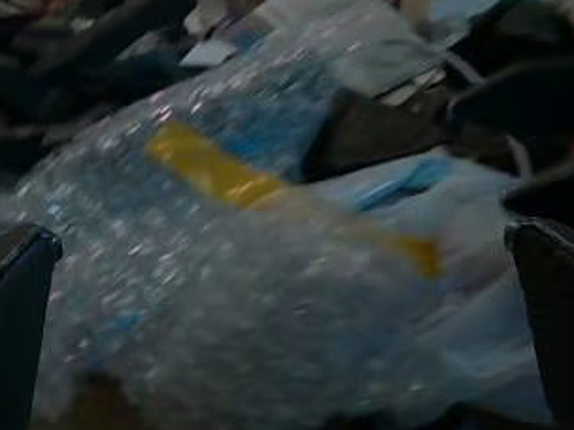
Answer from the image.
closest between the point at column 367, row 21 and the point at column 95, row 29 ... The point at column 95, row 29.
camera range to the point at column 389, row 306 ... 23.0 centimetres.
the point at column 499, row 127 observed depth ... 26.7 centimetres.
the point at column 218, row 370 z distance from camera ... 23.7 centimetres.
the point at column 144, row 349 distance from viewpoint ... 24.6 centimetres.
